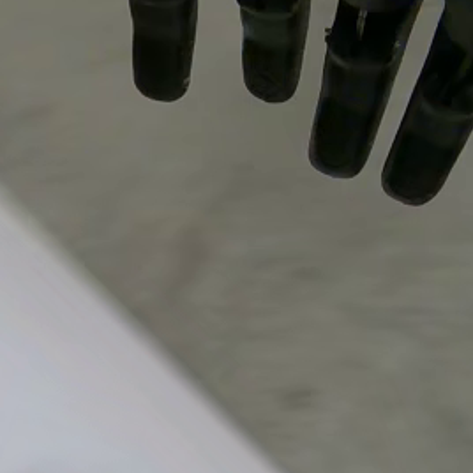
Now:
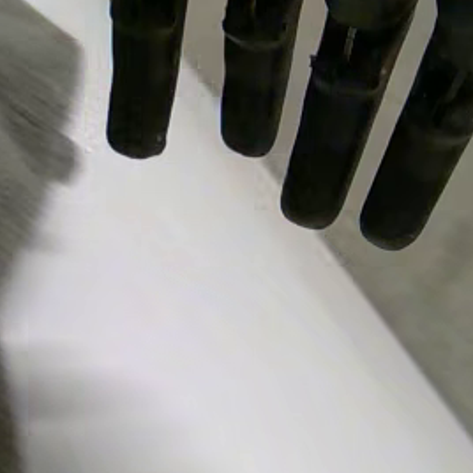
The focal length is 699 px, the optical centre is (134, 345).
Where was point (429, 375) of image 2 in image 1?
[184, 377]
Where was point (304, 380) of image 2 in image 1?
[27, 461]
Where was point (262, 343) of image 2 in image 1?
out of view
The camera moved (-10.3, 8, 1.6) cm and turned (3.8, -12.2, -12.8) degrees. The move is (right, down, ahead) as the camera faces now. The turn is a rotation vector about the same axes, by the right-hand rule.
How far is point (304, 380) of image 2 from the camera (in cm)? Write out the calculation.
Same point in image 1: (27, 461)
Lens distortion: small
Corrected for the turn = (27, 461) rotated by (-3.8, 12.2, 12.8) degrees = (147, 497)
Parallax in x = 147 − 304 = -157 px
Pixels from centre = 147 − 134 = 13 px
Depth = (focal length × move right − pixels from centre × move ahead) / parallax = (699 × (-10.3) − 13 × 1.6) / (-157) = (-7199.7 − 20.8) / (-157) = -7220.5 / (-157) = 46.0 cm
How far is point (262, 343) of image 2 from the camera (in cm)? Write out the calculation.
Same point in image 1: out of view, so can't triangulate
Depth by eye ≈ 45.0 cm
